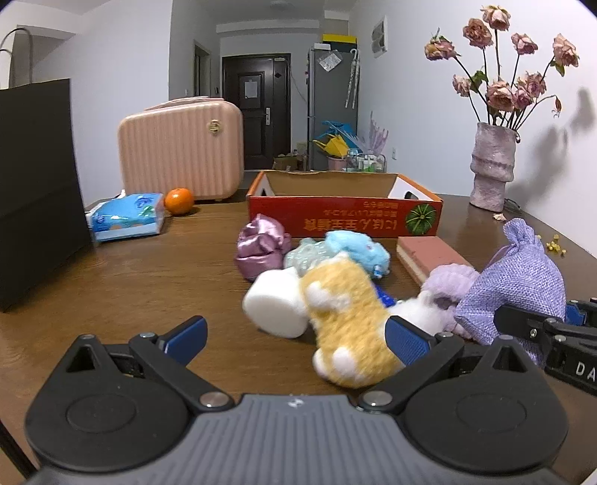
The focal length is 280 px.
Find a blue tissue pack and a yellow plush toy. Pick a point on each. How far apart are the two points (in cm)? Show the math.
Blue tissue pack: pixel (131, 216), depth ≈ 43.2 cm
Yellow plush toy: pixel (349, 317), depth ≈ 18.4 cm
Offset in the image plane ≈ 34.6 cm
Depth offset = 43.2 - 18.4 = 24.8 cm
Straight-line distance = √(offset in the image plane² + depth offset²) = √(34.6² + 24.8²) = 42.6 cm
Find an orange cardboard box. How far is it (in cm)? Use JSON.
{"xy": [312, 204], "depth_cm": 42.3}
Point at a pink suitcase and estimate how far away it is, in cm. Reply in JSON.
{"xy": [187, 142], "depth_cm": 55.3}
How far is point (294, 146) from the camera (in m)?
4.67
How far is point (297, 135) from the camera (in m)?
4.59
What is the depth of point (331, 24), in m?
2.82
